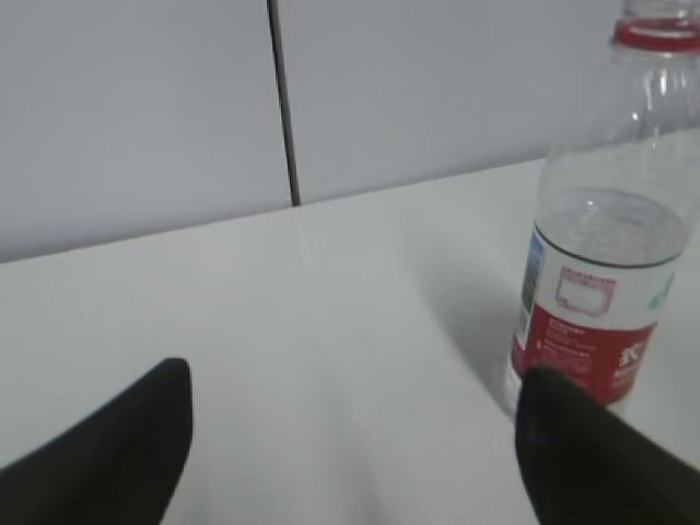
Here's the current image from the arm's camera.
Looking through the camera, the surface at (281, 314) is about 38.7 centimetres away.
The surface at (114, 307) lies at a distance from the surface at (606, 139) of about 34.9 centimetres.
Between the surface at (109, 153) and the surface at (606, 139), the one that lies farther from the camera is the surface at (109, 153).
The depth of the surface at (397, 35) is 46.7 centimetres.
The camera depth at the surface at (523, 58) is 51.6 centimetres.
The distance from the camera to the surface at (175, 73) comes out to 43.5 centimetres.
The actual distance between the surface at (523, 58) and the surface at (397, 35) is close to 13.4 centimetres.
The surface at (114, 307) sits 40.5 centimetres from the camera.
